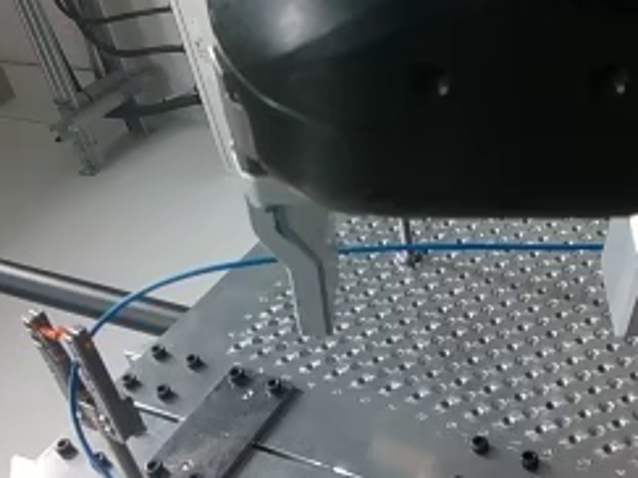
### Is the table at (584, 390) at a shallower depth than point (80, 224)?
yes

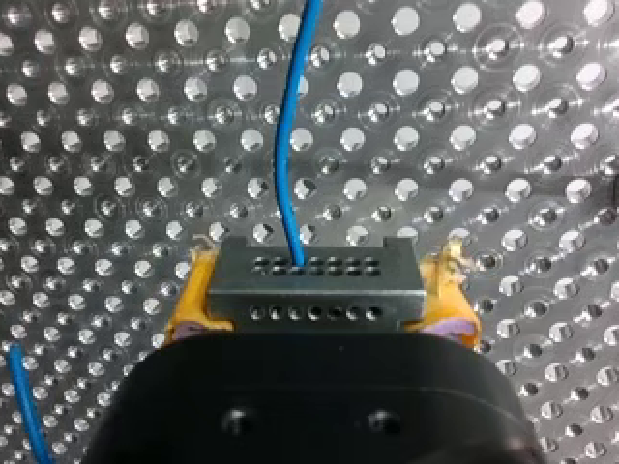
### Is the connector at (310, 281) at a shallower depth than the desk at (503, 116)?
yes

